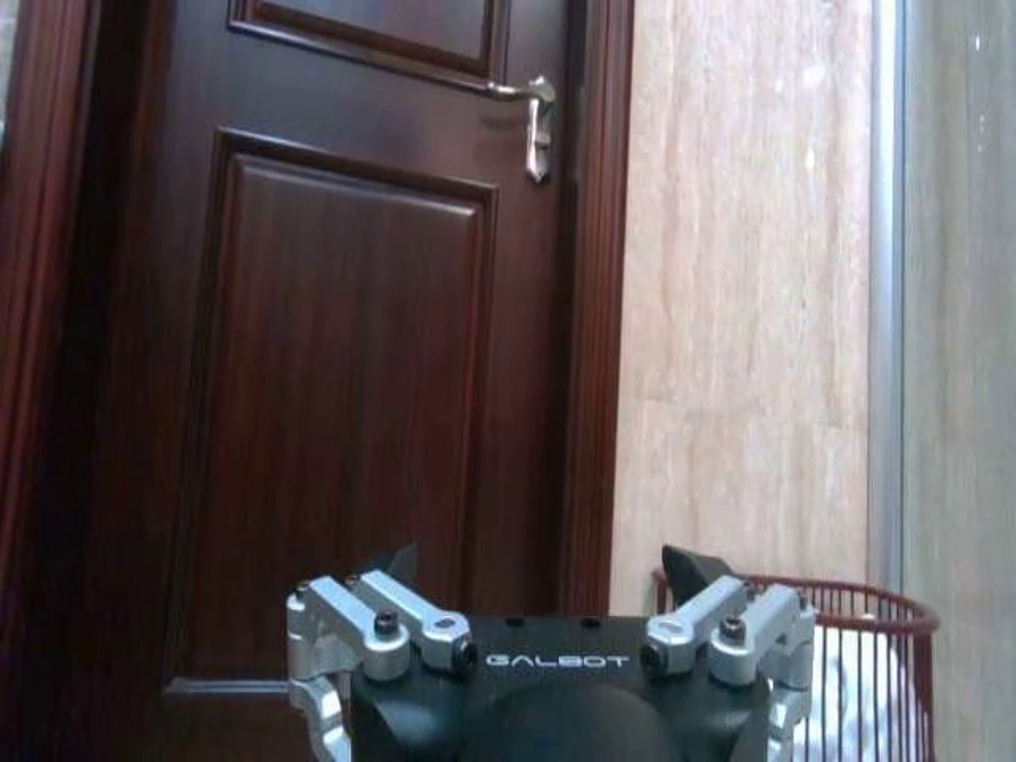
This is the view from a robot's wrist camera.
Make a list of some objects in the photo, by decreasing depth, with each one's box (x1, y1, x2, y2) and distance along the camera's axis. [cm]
- dark brown wooden door: [65, 0, 570, 759]; 81.2 cm
- red wire basket: [654, 570, 938, 762]; 61.1 cm

